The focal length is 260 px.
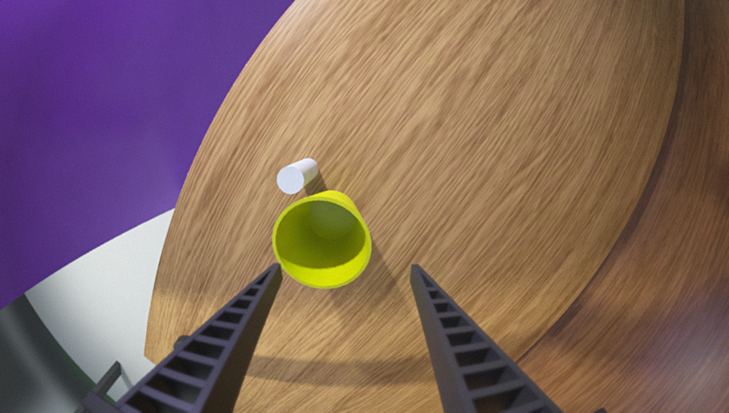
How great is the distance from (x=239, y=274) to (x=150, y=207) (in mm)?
704

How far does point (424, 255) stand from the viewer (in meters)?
0.296

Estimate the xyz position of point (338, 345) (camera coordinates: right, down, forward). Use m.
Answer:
(-0.037, 0.198, 0.334)

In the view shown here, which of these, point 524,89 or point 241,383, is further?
point 524,89

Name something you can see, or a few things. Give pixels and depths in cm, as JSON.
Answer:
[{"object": "cup", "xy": [322, 240], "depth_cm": 28.0}, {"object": "cylinder", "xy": [297, 175], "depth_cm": 19.9}]

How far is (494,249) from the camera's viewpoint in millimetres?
296

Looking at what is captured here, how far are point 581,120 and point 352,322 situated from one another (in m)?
0.415

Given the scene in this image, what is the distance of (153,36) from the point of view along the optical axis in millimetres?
321

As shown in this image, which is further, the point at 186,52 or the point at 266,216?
the point at 186,52

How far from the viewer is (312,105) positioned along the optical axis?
0.825 feet

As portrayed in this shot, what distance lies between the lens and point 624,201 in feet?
0.924

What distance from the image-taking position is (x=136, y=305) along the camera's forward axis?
1111 mm

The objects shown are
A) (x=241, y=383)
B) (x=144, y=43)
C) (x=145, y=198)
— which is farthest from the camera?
(x=145, y=198)

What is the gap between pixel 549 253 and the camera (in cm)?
30.1

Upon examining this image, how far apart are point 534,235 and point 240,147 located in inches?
14.87

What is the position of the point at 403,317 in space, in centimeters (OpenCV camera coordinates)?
(5.2, 14.7, 32.1)

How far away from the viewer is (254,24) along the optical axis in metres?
0.613

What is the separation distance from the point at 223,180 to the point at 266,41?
0.539ft
